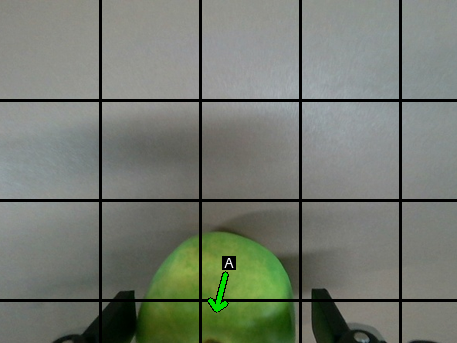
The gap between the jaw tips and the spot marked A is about 4.1 cm.
